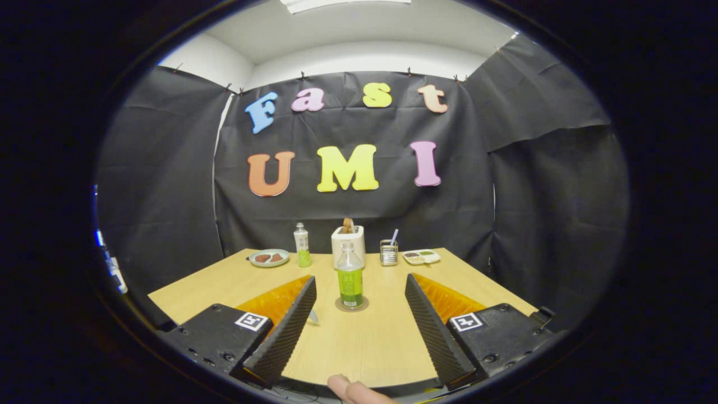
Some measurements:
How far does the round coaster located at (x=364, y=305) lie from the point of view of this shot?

42.5 centimetres.

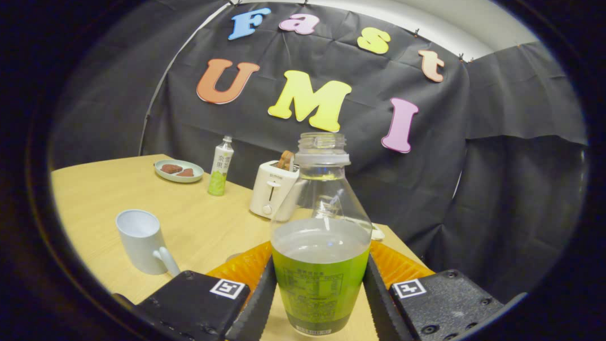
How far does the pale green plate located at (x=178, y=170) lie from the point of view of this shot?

59.0 centimetres.

